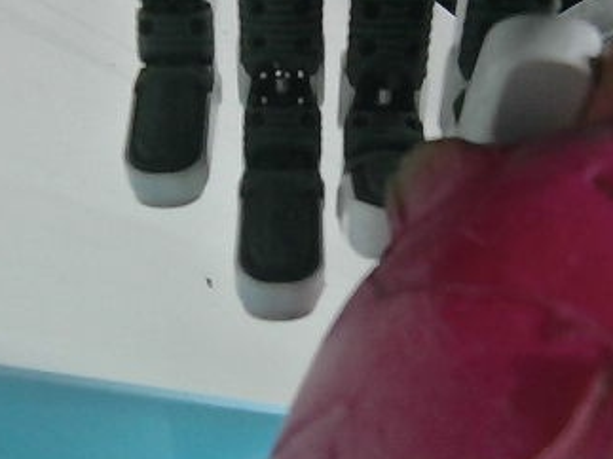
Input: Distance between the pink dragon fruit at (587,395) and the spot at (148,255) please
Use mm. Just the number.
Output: 490
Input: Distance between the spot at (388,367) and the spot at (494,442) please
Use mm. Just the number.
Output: 15
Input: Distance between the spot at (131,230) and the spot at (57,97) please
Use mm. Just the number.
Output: 96
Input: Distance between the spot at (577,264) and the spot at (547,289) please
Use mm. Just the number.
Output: 4
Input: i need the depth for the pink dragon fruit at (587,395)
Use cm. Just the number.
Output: 8.5
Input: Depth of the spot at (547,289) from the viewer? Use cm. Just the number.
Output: 9.1
